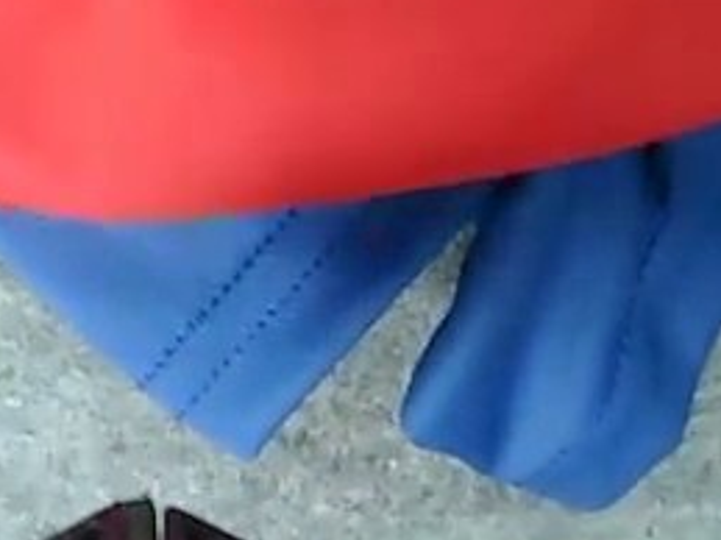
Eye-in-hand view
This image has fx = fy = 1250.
farther one between pixel <76, 399> and pixel <151, 84> ... Pixel <76, 399>.
pixel <37, 45> or pixel <257, 343> farther away ... Pixel <257, 343>.
farther one between pixel <93, 90> and pixel <572, 304> ... Pixel <572, 304>.
point-to-point distance pixel <572, 304>–pixel <93, 340> ... 6.5 centimetres.
viewer distance to pixel <93, 340> ... 17.2 centimetres.
